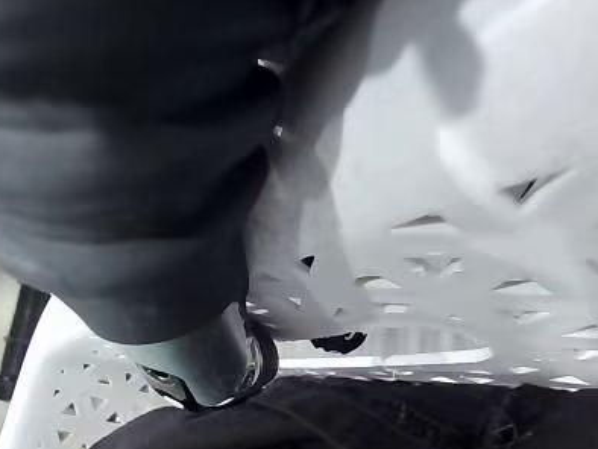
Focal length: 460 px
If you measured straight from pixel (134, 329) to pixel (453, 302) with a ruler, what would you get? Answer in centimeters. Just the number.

5.1

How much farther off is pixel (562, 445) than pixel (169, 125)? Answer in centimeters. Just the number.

3.0

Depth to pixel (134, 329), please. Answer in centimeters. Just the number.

6.5

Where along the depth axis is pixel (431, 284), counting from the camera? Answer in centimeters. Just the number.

7.5

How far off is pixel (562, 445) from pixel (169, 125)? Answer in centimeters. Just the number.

8.7

